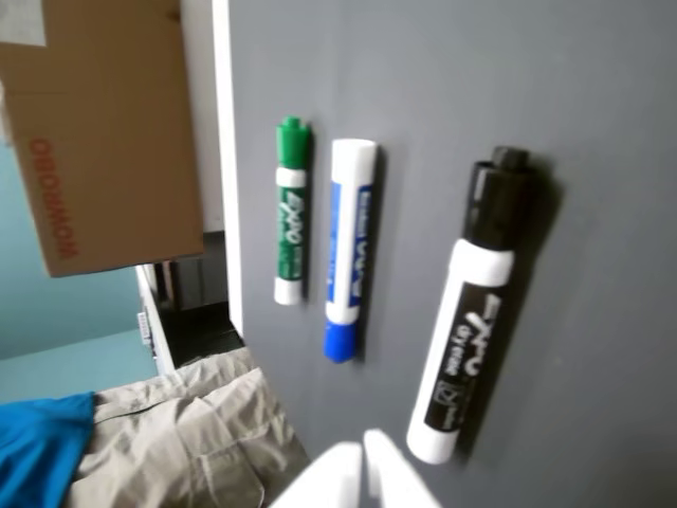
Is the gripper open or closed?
Closed, or nearly so
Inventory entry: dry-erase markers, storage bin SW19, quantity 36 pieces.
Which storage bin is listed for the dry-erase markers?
The dry-erase markers are listed in storage bin SW19.
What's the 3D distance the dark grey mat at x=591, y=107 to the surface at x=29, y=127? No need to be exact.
I get 58 cm.
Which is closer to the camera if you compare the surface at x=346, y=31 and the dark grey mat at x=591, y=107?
The dark grey mat at x=591, y=107, I think.
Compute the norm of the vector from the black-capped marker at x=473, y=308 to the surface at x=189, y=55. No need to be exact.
They're about 53 cm apart.
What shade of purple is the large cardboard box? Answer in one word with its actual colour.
Brown
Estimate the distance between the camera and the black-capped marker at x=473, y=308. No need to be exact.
11 cm or so.
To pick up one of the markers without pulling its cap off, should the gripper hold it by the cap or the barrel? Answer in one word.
Barrel
